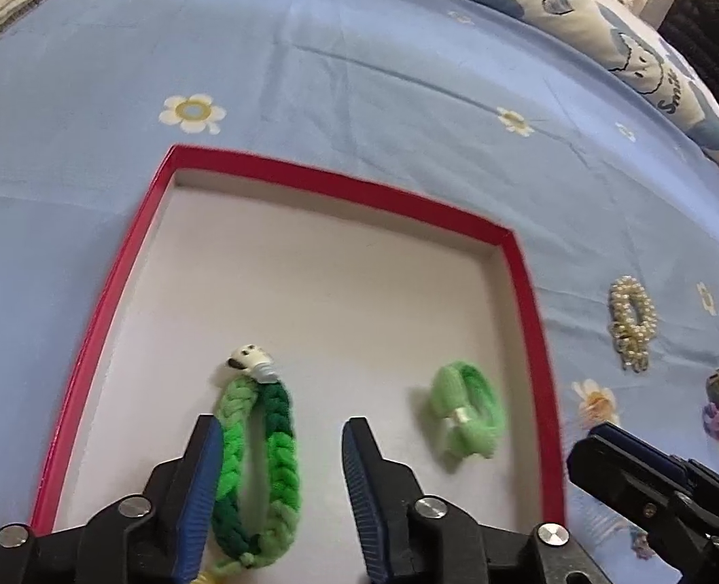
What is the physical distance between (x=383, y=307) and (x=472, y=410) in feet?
0.233

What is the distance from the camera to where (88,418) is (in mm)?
136

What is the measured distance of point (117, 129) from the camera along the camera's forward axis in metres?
0.232

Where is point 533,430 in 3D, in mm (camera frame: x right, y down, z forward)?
(93, 69, 197)

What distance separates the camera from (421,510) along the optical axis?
0.076 meters

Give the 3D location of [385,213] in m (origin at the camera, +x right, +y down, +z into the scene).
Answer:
(0.016, -0.047, 0.250)

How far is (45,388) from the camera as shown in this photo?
138mm

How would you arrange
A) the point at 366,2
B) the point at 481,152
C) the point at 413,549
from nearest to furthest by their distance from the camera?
the point at 413,549
the point at 481,152
the point at 366,2

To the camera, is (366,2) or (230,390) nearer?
(230,390)

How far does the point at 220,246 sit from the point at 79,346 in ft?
0.290

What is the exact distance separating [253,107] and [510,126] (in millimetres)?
261

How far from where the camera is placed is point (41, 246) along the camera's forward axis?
17.2 cm

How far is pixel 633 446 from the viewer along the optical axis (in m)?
0.148

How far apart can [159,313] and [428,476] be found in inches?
5.72

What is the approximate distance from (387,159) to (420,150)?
0.121 ft

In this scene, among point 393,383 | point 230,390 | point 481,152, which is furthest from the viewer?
point 481,152

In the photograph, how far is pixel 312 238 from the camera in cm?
23.0

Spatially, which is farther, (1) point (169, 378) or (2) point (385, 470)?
(1) point (169, 378)

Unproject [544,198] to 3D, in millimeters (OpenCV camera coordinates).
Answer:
(166, -83, 341)

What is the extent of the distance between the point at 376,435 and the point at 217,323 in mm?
89

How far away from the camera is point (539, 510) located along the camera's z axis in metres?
0.171

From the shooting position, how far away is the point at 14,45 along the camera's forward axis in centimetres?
25.8
